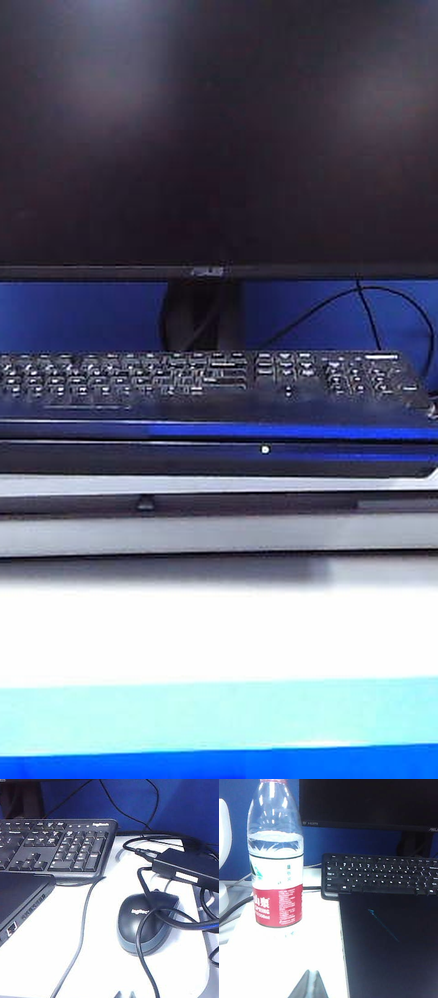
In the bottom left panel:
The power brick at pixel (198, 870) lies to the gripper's right.
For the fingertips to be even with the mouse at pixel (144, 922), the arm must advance 14 centimeters.
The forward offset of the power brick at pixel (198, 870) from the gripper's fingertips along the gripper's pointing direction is 28 centimeters.
